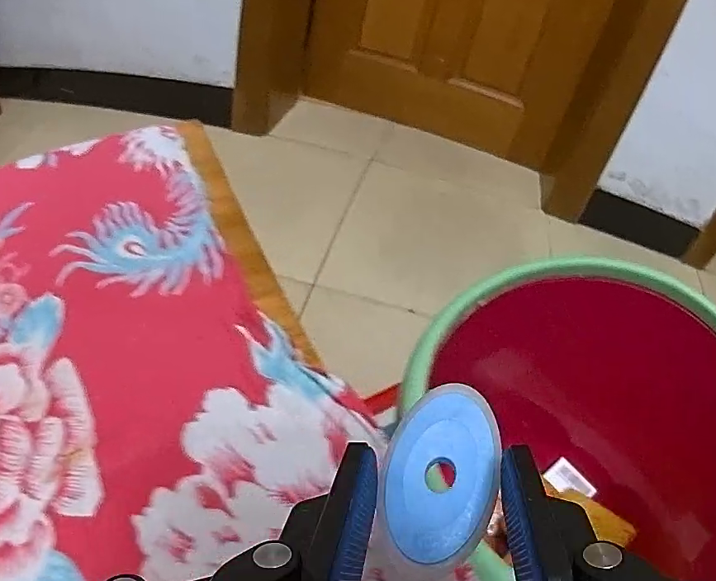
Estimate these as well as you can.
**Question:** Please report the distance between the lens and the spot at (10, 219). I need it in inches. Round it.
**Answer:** ~10 inches

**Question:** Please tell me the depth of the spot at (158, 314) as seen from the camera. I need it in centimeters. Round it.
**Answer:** ~23 centimeters

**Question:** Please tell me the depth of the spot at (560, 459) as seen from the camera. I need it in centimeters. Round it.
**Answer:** ~45 centimeters

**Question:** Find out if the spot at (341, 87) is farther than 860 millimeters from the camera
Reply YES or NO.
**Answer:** YES

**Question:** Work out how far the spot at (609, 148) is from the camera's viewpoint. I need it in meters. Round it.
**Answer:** ~1.12 meters

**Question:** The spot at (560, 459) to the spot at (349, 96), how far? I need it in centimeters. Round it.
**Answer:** ~131 centimeters

